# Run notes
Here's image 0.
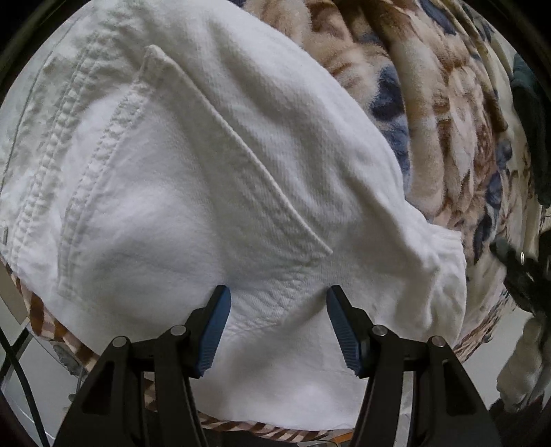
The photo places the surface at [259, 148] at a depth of 8.4 cm.
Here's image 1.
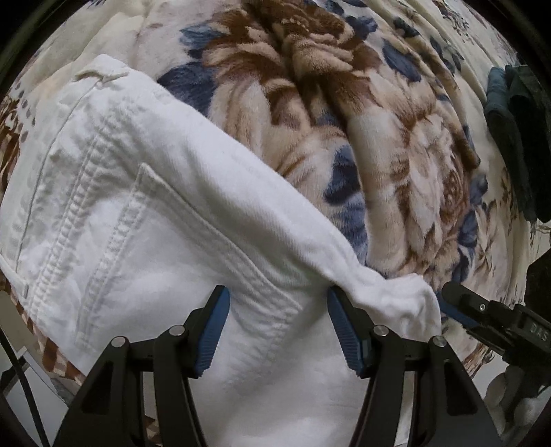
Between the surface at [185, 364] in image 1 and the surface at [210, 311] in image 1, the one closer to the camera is the surface at [185, 364] in image 1.
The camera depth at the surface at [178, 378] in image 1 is 4.8 cm.
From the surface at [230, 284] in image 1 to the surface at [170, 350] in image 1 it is 5.1 cm.
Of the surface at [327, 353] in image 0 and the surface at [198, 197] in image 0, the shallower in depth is the surface at [198, 197] in image 0.
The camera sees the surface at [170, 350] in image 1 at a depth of 6.0 cm.
